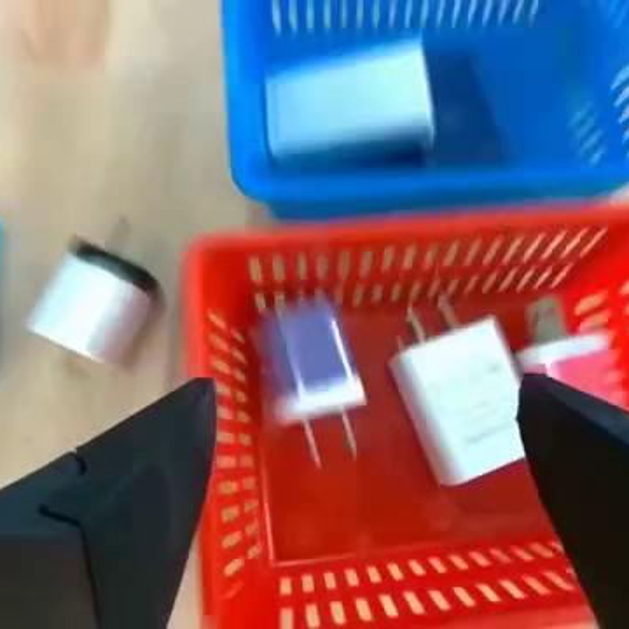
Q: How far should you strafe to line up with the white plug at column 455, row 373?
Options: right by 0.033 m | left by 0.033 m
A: right by 0.033 m
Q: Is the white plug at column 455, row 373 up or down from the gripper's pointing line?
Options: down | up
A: down
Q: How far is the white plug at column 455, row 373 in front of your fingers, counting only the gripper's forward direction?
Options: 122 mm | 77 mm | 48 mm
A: 77 mm
